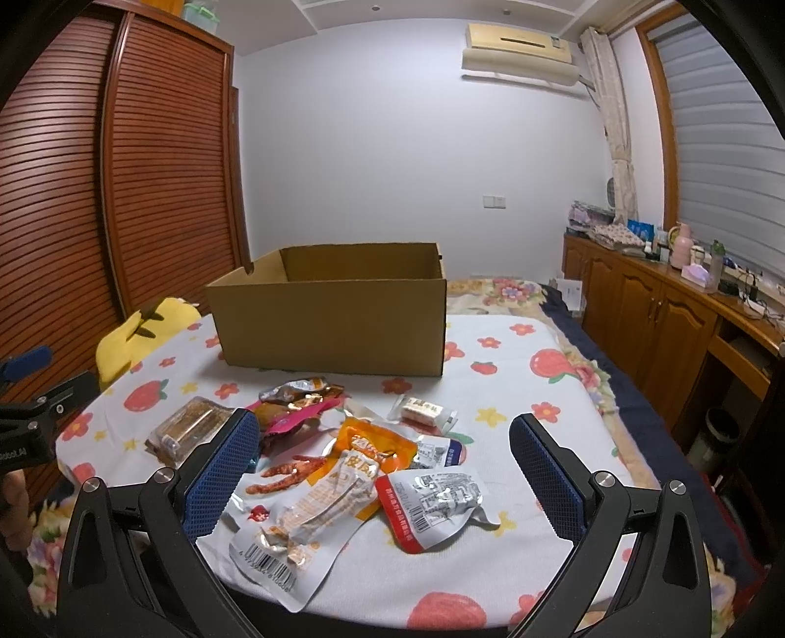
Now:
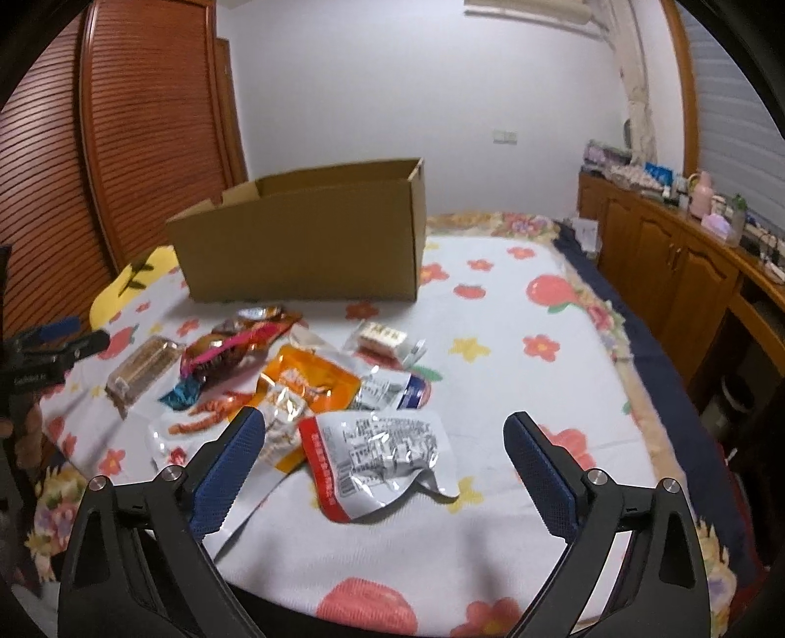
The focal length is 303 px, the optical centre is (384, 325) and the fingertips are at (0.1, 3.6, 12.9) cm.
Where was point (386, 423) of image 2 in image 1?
[443, 477]
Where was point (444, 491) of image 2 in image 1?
[491, 521]
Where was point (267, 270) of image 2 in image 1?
[308, 345]
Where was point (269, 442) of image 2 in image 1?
[352, 497]
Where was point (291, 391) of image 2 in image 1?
[365, 456]
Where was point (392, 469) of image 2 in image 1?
[454, 509]
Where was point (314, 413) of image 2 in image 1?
[385, 473]
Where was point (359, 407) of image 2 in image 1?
[418, 466]
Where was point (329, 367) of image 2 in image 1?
[391, 436]
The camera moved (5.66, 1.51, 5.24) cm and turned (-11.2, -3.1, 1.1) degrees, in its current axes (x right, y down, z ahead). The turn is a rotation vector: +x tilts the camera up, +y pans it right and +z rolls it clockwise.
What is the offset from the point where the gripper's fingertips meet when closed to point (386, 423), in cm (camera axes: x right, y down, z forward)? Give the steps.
In image 1: (443, 477)
Lens distortion: too large to triangulate
Estimated depth ≈ 16.8 cm
Right of the camera ≈ 0.1 cm
Down from the camera ≈ 5.7 cm
From the fingertips = (right, down, depth) − fingertips = (0.1, 5.7, 16.8) − (0.1, 3.6, 12.9) = (0.0, 2.1, 3.9) cm
Would the fingertips close on that exact spot? no
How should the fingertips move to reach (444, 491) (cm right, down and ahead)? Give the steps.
In image 1: (491, 521)
Lens distortion: too large to triangulate
Estimated depth ≈ 13.8 cm
Right of the camera ≈ 3.1 cm
Down from the camera ≈ 8.6 cm
From the fingertips = (right, down, depth) − fingertips = (3.1, 8.6, 13.8) − (0.1, 3.6, 12.9) = (3.0, 5.0, 0.9) cm
Would the fingertips close on that exact spot? no
